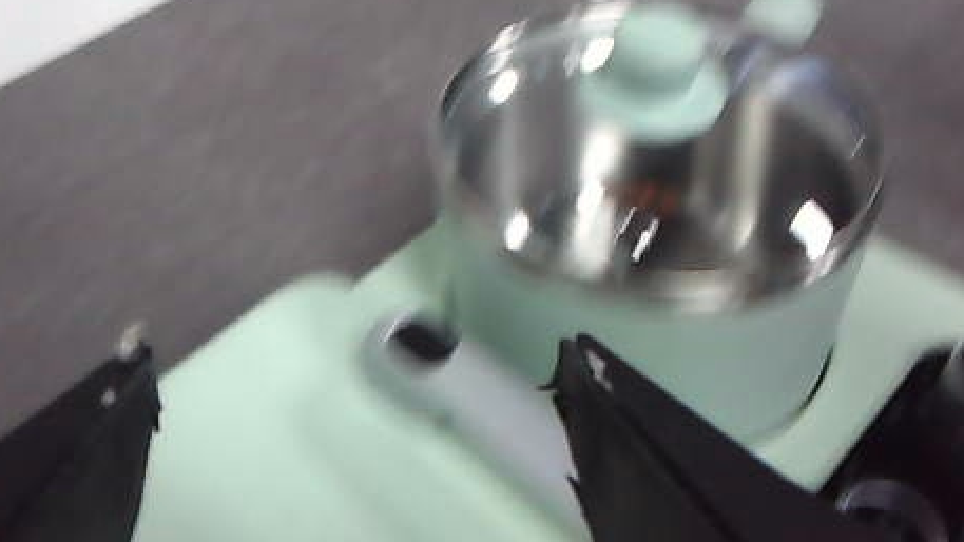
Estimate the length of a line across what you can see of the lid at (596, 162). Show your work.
Actual size: about 15.4 cm
Endpoints: (440, 182), (875, 128)
Size in pixels = sqrt((875 - 440)^2 + (182 - 128)^2) = 438 px
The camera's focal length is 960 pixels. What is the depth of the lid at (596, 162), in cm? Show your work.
Depth = focal length * actual size / size in pixels = 960 * 15.4 / 438 = 33.8 cm
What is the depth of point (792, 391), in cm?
34.4
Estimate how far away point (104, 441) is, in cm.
10.1
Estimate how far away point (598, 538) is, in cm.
10.7
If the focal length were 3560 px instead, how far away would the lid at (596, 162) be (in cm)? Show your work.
Depth = focal length * actual size / size in pixels = 3560 * 15.4 / 438 = 125.2 cm
